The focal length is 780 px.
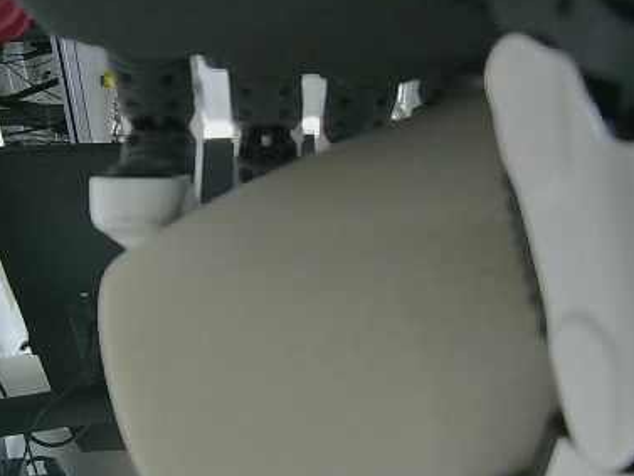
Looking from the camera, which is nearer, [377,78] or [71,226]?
[377,78]

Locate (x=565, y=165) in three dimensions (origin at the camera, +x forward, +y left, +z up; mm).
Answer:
(80, -25, 7)

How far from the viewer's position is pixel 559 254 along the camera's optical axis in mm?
83

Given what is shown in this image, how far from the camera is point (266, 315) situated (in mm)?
114

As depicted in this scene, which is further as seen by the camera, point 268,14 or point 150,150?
point 150,150

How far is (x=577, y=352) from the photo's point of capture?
8.3cm

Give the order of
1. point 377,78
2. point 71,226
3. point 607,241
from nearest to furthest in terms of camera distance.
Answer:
point 607,241, point 377,78, point 71,226

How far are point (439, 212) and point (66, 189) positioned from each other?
0.65 m

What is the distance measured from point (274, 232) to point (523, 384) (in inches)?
1.64

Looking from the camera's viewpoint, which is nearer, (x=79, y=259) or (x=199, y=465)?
(x=199, y=465)

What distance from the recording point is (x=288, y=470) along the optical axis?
11.5cm

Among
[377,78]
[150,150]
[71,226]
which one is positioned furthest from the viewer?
[71,226]

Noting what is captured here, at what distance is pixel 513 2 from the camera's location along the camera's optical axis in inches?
3.15

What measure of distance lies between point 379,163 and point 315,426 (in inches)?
1.59

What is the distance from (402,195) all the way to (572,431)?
0.04 metres

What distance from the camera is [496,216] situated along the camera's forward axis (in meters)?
0.11

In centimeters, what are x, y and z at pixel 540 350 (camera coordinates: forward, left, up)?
(10.8, -3.1, -1.5)

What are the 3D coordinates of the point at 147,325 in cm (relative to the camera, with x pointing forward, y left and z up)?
(12.0, 2.7, -1.4)

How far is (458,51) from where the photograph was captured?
0.10 m

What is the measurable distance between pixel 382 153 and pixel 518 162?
0.123 feet

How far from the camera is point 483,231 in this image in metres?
0.11

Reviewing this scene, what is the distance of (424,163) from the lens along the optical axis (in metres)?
0.12

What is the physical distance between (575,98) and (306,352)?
54 mm
